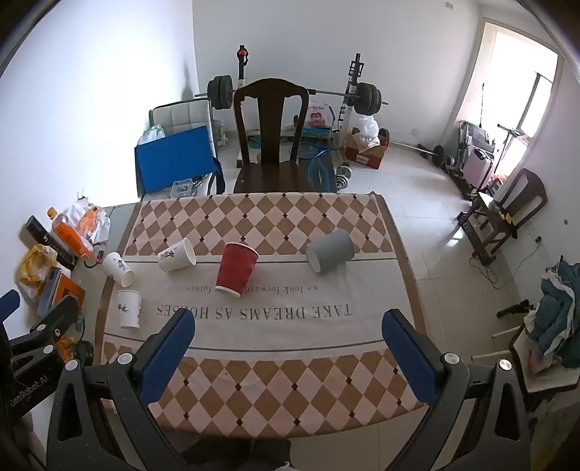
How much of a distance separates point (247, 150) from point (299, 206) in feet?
2.609

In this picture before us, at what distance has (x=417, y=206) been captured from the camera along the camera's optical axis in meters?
1.804

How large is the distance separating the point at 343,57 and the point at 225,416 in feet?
8.422

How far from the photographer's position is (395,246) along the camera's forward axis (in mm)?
627

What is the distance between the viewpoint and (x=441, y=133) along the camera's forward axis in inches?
84.67

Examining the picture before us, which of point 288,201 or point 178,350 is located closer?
point 178,350

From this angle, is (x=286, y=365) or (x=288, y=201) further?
(x=288, y=201)

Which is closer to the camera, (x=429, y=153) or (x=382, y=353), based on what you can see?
(x=382, y=353)

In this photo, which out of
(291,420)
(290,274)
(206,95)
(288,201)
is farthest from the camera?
(206,95)

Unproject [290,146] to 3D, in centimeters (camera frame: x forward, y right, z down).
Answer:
(209.8, 2.5, -100.4)

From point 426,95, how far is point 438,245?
5.814ft

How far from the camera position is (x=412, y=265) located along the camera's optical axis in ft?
4.725

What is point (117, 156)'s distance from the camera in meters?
0.797

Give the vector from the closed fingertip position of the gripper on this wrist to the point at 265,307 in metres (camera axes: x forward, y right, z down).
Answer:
(0.380, -0.054, 0.106)

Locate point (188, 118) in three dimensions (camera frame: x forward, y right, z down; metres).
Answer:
(1.096, -0.604, -0.775)

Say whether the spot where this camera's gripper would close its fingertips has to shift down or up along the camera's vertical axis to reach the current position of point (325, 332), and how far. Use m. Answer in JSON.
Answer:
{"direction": "down", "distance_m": 0.162}

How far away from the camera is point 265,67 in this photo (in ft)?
5.334

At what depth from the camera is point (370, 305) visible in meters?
0.520

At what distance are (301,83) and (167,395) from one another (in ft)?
8.064

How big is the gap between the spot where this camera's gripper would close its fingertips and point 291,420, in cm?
40.2

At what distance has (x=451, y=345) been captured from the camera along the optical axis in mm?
1096

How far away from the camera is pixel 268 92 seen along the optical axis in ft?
3.327

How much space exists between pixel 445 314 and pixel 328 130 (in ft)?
5.998

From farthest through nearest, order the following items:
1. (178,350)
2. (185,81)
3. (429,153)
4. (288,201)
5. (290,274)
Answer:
(429,153) → (185,81) → (288,201) → (290,274) → (178,350)

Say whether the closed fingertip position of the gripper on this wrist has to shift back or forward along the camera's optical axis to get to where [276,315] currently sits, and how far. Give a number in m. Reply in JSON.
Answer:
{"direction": "forward", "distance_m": 0.369}

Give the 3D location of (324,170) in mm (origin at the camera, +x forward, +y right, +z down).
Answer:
(1742, 293, -623)

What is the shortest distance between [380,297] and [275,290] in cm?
26.9
